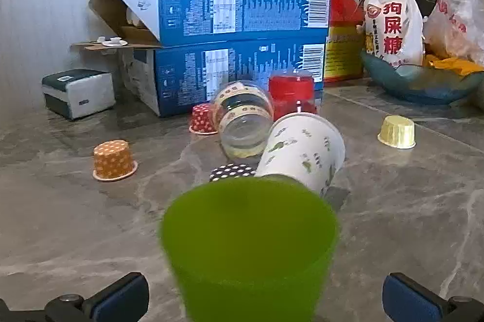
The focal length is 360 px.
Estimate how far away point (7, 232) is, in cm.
27.4
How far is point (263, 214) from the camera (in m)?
0.175
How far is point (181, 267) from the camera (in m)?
0.131
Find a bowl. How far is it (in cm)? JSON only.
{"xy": [417, 84], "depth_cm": 55.7}
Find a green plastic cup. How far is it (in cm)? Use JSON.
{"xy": [250, 246], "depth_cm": 17.1}
